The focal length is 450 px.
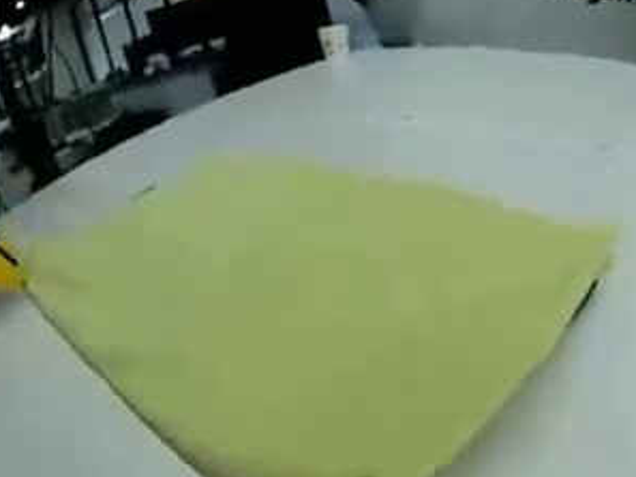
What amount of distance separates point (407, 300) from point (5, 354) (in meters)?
0.261

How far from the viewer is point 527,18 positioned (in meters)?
2.136

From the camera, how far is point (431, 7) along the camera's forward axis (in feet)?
7.352

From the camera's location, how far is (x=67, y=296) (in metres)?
0.284

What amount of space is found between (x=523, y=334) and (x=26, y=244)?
0.479m

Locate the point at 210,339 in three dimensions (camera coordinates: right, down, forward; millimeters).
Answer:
(-50, 46, 203)

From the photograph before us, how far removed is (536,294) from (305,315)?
0.103 meters

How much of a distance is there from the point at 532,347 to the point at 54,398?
229mm

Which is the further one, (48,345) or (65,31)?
(65,31)

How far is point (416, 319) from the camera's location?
0.183 metres

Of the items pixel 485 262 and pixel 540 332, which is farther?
pixel 485 262

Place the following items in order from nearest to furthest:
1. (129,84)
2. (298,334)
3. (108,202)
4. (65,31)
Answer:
(298,334) < (108,202) < (129,84) < (65,31)

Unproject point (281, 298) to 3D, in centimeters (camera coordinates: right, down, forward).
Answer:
(-1.7, 2.9, 21.6)

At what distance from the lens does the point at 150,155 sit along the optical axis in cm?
58.8

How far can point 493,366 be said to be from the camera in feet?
0.497

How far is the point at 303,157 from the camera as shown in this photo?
0.420 metres

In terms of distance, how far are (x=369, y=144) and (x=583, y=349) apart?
0.961ft

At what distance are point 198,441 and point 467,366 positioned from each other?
0.105 metres

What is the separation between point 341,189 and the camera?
12.28 inches

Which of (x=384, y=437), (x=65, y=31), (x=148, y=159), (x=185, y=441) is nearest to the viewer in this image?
(x=384, y=437)

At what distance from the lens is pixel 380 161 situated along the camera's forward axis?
1.215 ft

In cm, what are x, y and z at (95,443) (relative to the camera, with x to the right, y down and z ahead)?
(-10.0, 8.6, 16.7)

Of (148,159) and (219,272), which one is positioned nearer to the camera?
(219,272)
